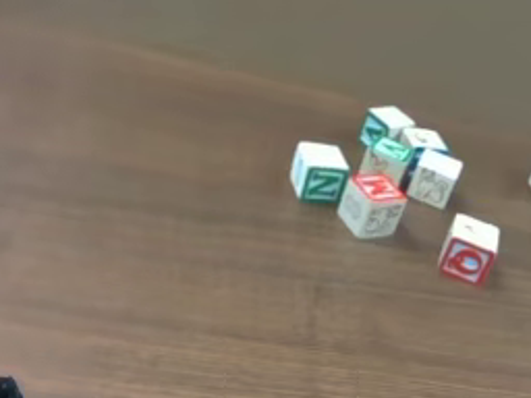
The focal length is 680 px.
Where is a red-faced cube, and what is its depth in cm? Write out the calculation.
Location: (469, 249)
Edges: (460, 278), (479, 221)
Size in pixels = sqrt((479 - 460)^2 + (278 - 221)^2) = 60 px
Physical size: about 3.8 cm
Distance = focal length * physical size / size in pixels = 680 * 3.8 / 60 = 43.1 cm
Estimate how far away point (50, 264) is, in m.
0.342
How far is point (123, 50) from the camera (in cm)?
57.1
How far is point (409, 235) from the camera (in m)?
0.456
